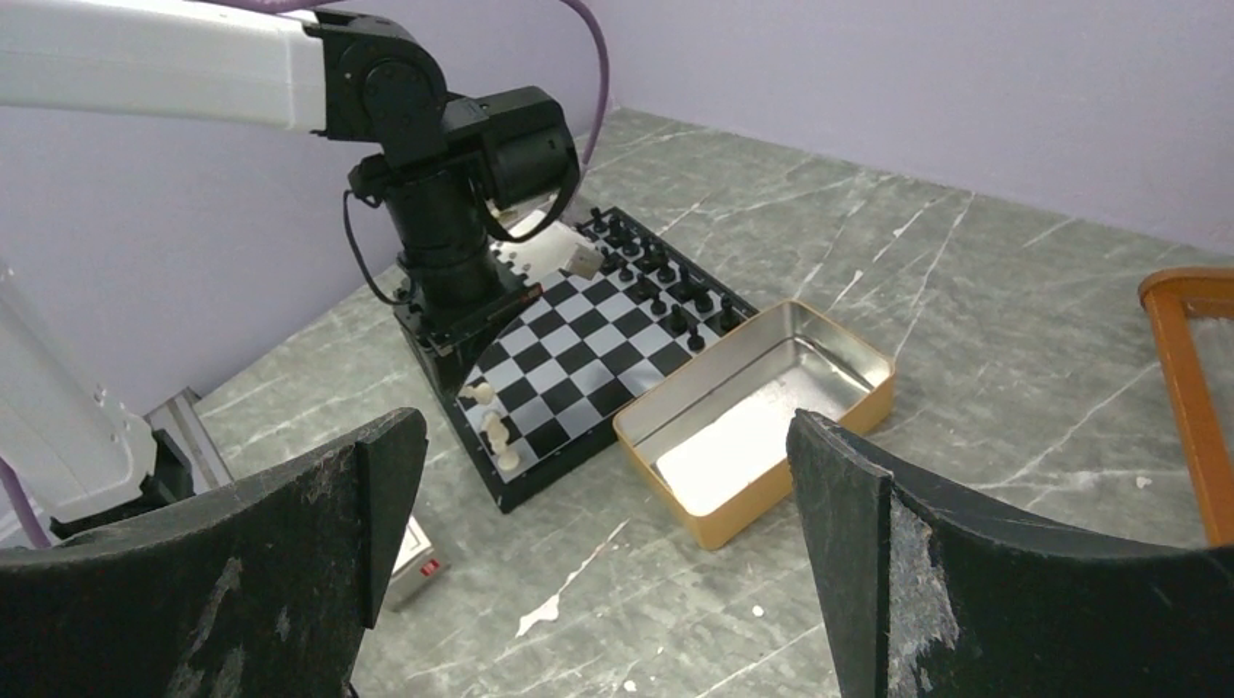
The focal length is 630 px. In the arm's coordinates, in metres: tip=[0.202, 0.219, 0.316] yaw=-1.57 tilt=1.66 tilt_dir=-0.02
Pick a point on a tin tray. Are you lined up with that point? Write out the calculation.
Tin tray: pixel (700, 429)
Going straight down, the gripper lands: below the picture
Error right in the picture ≈ -0.003 m
Error up in the picture ≈ 0.228 m
Picture right, in the arm's axes = (cos(yaw), sin(yaw)) = (cos(-1.57), sin(-1.57)) = (0.001, -1.000)
Picture up, in the arm's axes = (-sin(yaw), cos(yaw)) = (1.000, 0.001)
Move = error right * picture right + error up * picture up = -0.003 * (0.001, -1.000) + 0.228 * (1.000, 0.001) = (0.228, 0.003) m
Target = tip + move = (0.202, 0.219) + (0.228, 0.003) = (0.430, 0.222) m
Distance to move = sqrt(0.228^2 + 0.003^2) = 0.228 m
Lined up (within 0.02 m)? 0.228 >= 0.02, so no
